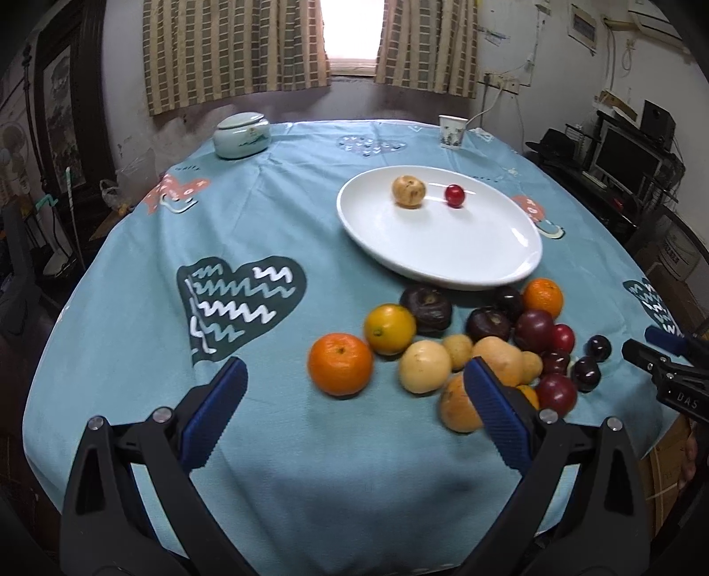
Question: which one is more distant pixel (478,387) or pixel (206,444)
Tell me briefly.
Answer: Probably pixel (478,387).

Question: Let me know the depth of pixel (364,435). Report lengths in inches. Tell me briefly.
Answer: 6.2 in or so.

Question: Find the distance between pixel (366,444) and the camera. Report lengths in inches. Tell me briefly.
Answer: I'd say 6.0 in.

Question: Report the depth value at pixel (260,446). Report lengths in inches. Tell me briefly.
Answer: That's 5.8 in.

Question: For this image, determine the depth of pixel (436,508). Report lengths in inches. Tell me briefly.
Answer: It's 4.5 in away.

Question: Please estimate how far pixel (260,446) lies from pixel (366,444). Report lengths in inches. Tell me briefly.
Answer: Best guess: 2.7 in.

